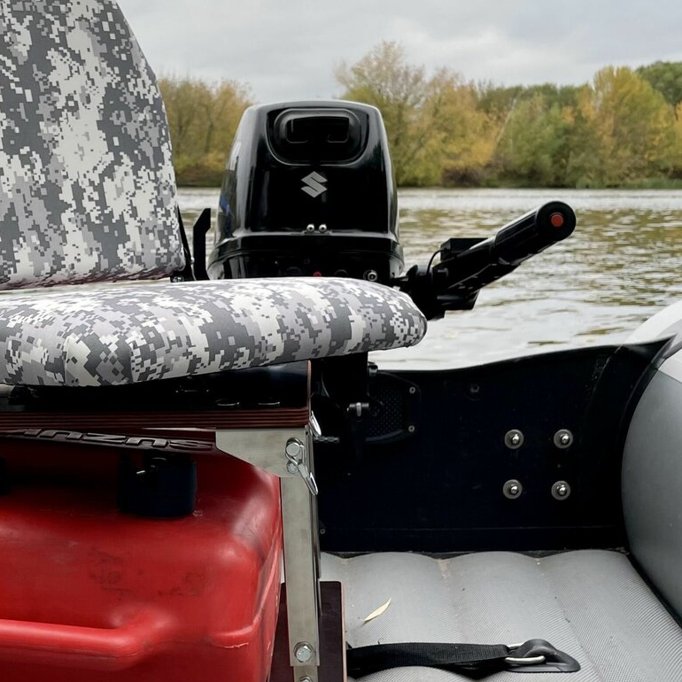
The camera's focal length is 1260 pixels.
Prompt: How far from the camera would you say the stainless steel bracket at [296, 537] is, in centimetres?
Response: The depth is 96.4 centimetres.

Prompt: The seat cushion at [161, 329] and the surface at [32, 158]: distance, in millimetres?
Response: Just about 476 millimetres.

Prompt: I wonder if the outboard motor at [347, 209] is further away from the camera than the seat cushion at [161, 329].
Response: yes

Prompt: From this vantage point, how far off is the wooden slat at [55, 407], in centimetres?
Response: Around 98.0 centimetres.

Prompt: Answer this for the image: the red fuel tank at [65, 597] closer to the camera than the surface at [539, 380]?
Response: yes

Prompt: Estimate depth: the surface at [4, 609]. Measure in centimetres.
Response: 99.2 centimetres, roughly.

